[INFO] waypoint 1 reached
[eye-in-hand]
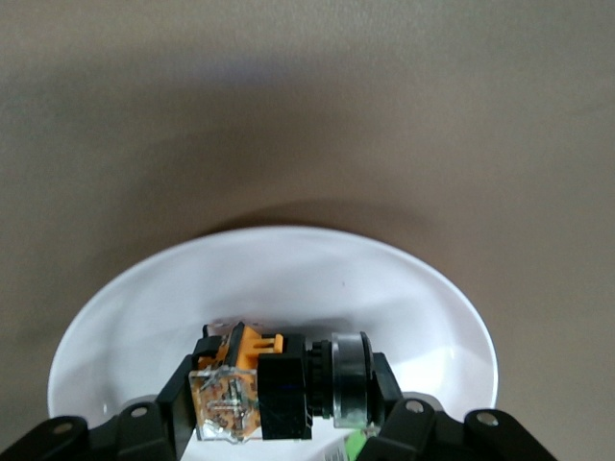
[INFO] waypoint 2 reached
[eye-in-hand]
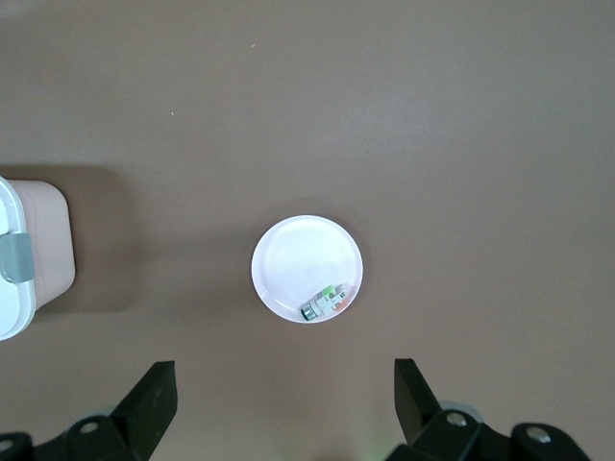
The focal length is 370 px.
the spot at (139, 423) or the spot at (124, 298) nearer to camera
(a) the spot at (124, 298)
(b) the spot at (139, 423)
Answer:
b
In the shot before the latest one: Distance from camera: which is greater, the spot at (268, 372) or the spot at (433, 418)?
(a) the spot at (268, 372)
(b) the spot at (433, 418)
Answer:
a
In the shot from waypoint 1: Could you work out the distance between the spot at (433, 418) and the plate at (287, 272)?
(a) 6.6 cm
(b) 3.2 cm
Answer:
a
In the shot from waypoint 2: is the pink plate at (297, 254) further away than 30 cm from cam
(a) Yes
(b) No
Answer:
a
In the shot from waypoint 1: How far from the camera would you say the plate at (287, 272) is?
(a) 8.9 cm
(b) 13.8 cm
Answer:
b
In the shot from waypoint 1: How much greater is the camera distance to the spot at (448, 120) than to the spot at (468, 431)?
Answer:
2.4 cm
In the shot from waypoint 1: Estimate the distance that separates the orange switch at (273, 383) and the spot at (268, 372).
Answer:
0.4 cm
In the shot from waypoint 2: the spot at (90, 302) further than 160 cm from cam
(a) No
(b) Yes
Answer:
a
